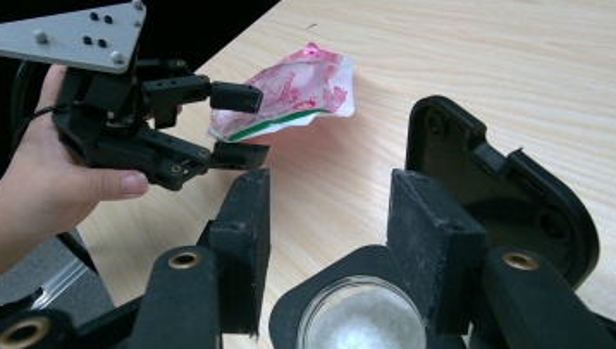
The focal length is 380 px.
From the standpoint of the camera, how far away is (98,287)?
1.19 metres

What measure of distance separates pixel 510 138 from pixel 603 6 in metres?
0.17

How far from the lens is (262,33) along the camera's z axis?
529mm

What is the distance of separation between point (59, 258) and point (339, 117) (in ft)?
4.59

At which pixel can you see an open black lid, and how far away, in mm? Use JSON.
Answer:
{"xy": [546, 203], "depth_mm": 96}

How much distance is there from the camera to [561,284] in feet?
0.20

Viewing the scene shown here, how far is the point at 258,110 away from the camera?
31.1 cm

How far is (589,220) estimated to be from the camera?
90mm

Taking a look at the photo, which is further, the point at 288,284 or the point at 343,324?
the point at 288,284

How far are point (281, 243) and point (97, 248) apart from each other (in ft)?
0.68

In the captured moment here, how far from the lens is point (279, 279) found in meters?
0.28

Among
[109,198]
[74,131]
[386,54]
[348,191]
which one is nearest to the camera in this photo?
[74,131]

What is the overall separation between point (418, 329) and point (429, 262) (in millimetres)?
102

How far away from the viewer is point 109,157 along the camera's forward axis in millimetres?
230

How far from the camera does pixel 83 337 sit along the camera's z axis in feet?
0.20

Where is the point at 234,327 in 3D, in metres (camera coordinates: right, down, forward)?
(-0.015, 0.032, 0.078)

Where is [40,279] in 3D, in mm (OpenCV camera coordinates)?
(-957, 376, 1304)

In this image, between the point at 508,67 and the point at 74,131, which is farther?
the point at 508,67
